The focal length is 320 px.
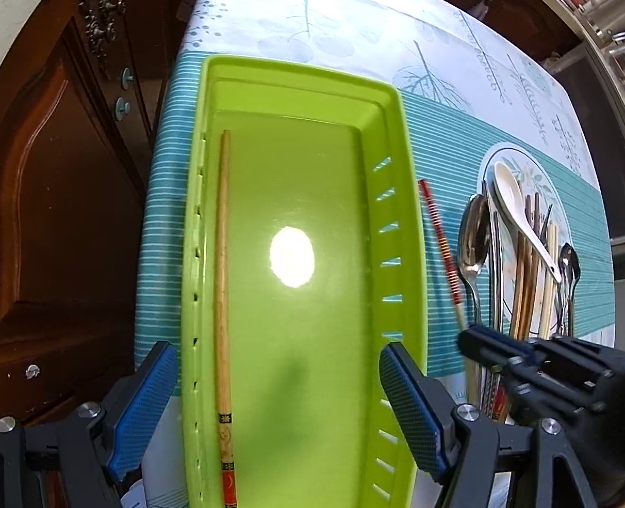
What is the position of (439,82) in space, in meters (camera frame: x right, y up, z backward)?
(0.131, 0.168, -0.264)

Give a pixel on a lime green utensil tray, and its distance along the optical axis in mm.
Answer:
[226, 69], 152 mm

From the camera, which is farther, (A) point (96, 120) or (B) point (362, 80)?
(A) point (96, 120)

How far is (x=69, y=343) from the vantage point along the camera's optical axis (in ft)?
0.816

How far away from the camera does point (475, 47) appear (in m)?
0.313

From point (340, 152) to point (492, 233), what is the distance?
0.150 m

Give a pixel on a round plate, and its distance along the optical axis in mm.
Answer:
[491,162], 266 mm

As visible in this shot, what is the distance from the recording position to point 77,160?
258mm

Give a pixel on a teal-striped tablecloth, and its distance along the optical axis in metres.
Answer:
(432, 116), 0.248 metres

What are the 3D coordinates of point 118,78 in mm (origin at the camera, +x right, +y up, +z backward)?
(-261, 249, -330)

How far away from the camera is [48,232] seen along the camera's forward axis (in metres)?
0.212

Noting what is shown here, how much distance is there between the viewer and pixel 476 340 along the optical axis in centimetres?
18.3

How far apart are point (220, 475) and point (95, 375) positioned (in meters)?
0.271

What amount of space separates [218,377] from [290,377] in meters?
0.041

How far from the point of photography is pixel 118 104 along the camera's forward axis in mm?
349

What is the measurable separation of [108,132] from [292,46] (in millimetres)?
283

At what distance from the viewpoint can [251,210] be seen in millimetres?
179

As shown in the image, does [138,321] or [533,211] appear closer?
[138,321]

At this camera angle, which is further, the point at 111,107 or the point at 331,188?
the point at 111,107

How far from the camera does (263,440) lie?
16.0cm
